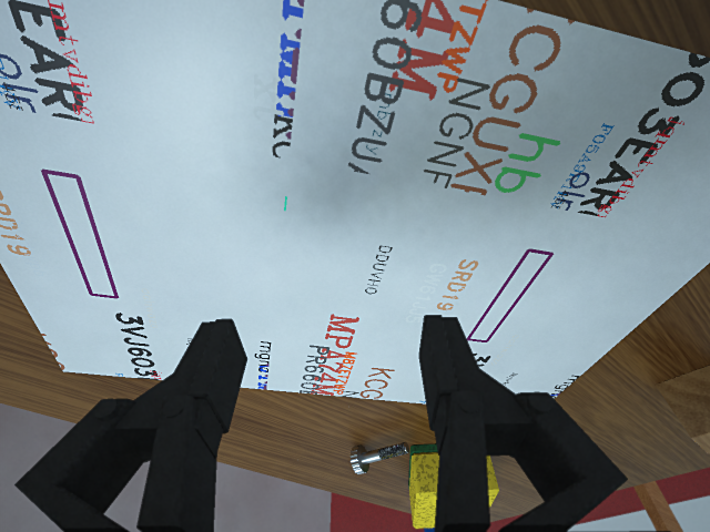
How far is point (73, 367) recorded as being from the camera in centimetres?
20.7

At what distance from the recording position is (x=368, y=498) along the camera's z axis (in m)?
0.373

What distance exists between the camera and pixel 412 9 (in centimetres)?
9.8

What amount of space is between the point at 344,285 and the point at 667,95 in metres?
0.129

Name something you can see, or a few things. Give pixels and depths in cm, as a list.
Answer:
- bolt [366, 457]: 27.4 cm

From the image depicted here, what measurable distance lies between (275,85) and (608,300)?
0.174 metres

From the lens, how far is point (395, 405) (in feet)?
0.798

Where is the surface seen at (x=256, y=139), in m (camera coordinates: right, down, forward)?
(-0.032, -0.041, 0.121)

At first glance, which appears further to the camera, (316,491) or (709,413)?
(316,491)

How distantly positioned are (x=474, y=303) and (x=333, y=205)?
8.5cm

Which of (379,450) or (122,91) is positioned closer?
(122,91)

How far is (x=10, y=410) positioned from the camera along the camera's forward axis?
1.456ft

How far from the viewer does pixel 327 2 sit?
9.6 centimetres

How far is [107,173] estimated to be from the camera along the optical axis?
12.8 cm

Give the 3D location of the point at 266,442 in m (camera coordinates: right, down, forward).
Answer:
(-0.067, 0.134, 0.280)

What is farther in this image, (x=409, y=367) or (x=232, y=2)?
(x=409, y=367)

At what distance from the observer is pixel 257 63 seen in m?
0.106

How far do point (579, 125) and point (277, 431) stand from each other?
0.839 ft
